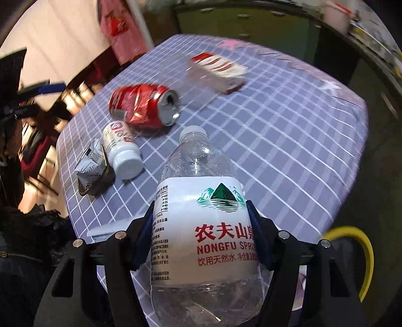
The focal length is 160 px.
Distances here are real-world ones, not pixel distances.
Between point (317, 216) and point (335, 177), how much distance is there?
60 mm

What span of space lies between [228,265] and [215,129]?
0.582ft

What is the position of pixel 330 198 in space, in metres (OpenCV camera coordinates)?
(0.158, 0.042, 0.139)

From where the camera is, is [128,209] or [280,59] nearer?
[128,209]

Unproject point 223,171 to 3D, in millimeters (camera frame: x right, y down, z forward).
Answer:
(16, 6, 109)

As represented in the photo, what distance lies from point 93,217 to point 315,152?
1.069 feet

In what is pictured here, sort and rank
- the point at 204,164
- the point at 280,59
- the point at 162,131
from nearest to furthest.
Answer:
the point at 204,164 < the point at 162,131 < the point at 280,59

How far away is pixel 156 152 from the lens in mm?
212

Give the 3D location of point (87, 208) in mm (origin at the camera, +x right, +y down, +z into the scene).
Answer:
(-177, 69, 190)

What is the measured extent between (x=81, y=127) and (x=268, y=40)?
1615mm

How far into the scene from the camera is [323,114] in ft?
0.634

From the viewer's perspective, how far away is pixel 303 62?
0.766 feet

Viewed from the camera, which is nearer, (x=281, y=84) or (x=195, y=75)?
(x=281, y=84)

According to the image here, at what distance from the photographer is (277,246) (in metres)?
0.065

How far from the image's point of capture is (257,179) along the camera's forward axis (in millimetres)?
170

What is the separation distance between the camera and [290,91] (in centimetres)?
22.6

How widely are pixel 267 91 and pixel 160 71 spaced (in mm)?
253

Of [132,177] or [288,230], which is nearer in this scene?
[288,230]

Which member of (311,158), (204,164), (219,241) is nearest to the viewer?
(219,241)

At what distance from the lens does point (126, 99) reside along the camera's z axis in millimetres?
201

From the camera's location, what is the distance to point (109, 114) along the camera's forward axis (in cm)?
28.7

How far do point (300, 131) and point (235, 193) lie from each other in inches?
6.54

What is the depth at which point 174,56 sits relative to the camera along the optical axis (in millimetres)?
353
